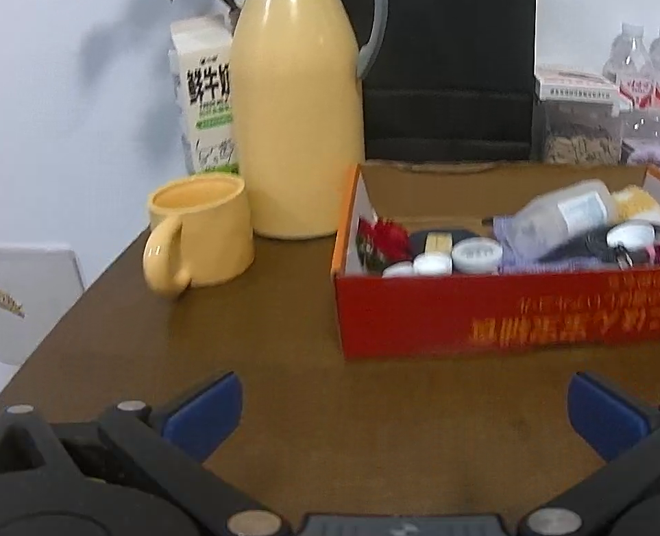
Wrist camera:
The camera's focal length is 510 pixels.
Query: I'd like to know the distance between the surface at column 128, row 347 and the milk carton at pixel column 204, row 99. Answer in centimeters. A rough figure will do.
Result: 32 centimeters.
Query: Pick the nearer of the surface at column 128, row 347 and the milk carton at pixel column 204, row 99.
Result: The surface at column 128, row 347.
Query: If I drew a straight line from the surface at column 159, row 109 to the surface at column 595, row 282, how long would it be, in centimeters? A rough figure will do.
Result: 70 centimeters.
Query: Given the surface at column 569, row 230 and the surface at column 595, row 282, return the one farther from the camera.
Result: The surface at column 569, row 230.
Query: Looking at this photo, what's the depth of the surface at column 226, row 146, in centimeters? A rough figure will do.
Result: 60 centimeters.
Query: Can you tell me which is farther away, the surface at column 159, row 109 or the surface at column 266, row 207?
Result: The surface at column 159, row 109.
